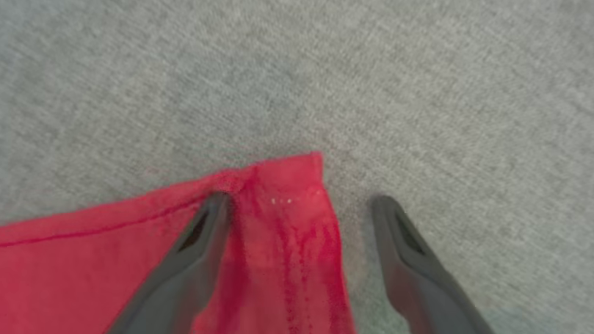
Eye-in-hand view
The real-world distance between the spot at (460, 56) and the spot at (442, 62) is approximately 0.006m.
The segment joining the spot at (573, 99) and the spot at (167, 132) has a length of 0.116m.
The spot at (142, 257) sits 0.093m from the camera.
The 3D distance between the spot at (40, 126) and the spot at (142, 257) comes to 0.044m.
